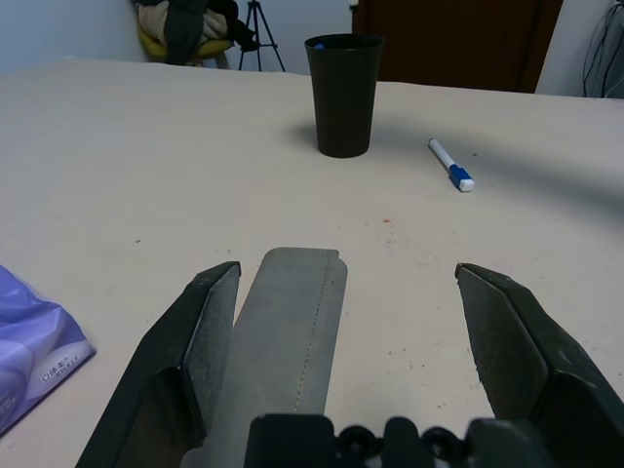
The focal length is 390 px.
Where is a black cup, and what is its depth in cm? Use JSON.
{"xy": [345, 60], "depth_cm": 36.0}
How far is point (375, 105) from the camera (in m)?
0.565
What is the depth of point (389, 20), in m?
1.872
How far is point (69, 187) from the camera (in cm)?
40.3
